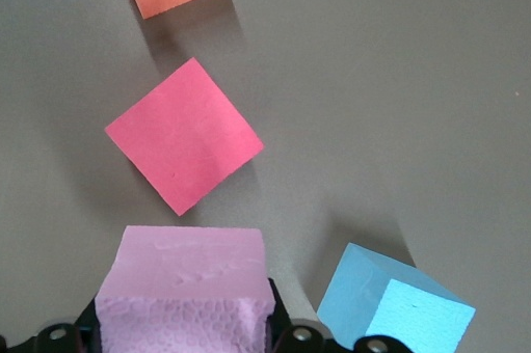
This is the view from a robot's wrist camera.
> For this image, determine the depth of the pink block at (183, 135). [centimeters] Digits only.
21.0
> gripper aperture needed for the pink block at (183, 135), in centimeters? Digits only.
5.8
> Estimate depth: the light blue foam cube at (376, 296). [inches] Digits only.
9.4
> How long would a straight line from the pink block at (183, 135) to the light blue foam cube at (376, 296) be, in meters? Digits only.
0.150
